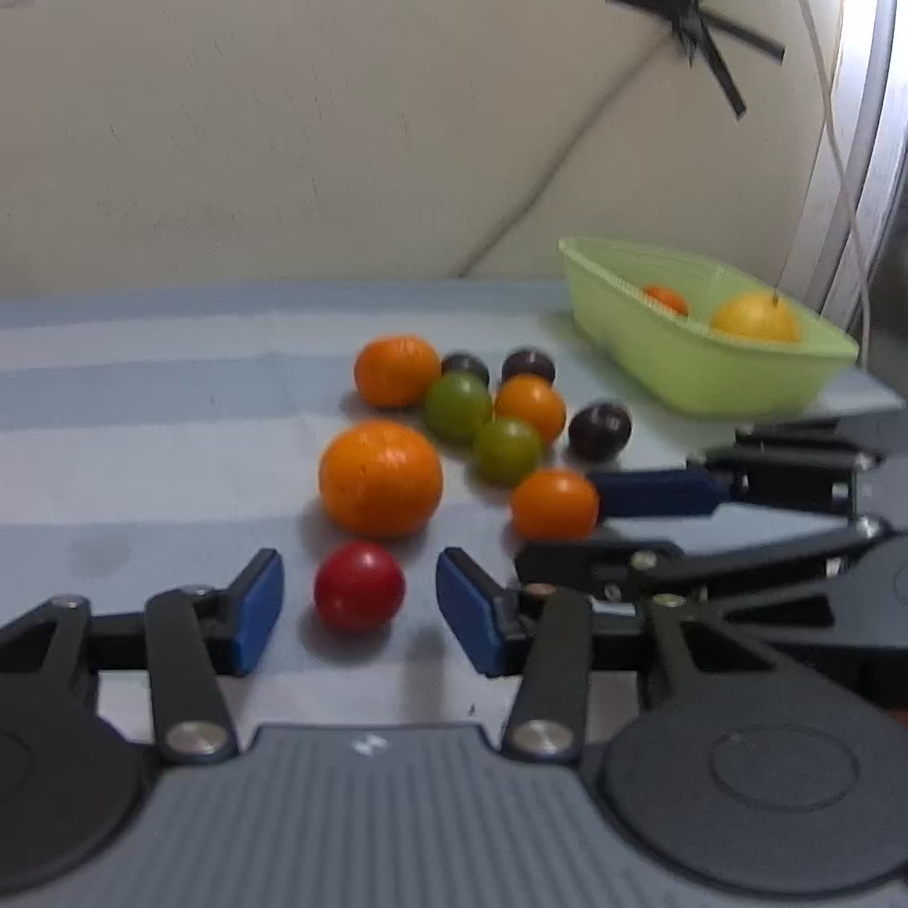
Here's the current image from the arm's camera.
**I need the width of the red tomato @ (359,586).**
0.024 m

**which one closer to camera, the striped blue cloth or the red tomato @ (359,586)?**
The red tomato

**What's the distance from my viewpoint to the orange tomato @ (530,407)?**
0.226 m

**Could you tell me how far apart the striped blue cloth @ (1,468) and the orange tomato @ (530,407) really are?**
0.213 m

